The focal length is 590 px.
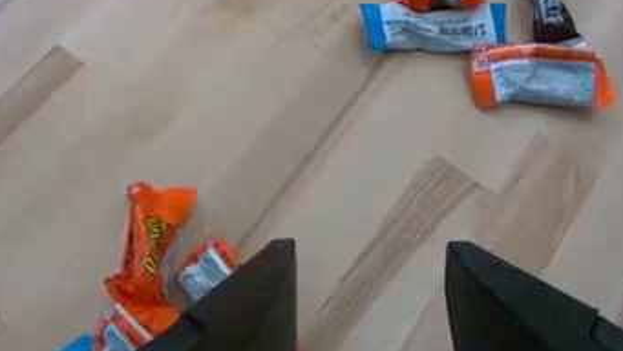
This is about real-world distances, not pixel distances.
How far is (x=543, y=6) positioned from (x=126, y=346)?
0.305 metres

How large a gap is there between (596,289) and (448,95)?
0.446 ft

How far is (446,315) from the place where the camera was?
31.0 centimetres

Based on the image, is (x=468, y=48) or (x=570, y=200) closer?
(x=570, y=200)

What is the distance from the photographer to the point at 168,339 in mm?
69

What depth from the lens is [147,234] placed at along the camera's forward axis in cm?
29.3

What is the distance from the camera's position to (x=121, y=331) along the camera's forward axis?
27.8 centimetres

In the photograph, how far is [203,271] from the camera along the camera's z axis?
29.3cm

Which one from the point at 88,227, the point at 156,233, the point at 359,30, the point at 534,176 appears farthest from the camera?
the point at 359,30

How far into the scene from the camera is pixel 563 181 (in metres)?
0.339

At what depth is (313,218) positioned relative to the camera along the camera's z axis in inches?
12.80

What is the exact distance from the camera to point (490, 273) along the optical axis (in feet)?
0.295

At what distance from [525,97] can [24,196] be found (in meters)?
0.290

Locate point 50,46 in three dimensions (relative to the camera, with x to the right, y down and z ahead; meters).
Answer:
(-0.157, -0.077, 0.354)

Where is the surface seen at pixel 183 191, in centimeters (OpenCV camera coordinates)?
(-6.9, 0.8, 32.3)

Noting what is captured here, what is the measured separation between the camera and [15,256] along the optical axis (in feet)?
1.022

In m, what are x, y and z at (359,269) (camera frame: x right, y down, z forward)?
(0.025, 0.050, 0.317)

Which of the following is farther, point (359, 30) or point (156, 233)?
point (359, 30)

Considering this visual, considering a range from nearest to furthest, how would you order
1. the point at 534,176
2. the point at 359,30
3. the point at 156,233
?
the point at 156,233
the point at 534,176
the point at 359,30

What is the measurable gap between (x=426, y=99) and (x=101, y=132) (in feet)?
0.624

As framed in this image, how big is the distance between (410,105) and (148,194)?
158mm

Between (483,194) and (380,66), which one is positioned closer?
(483,194)

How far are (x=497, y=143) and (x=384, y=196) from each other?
3.00 inches
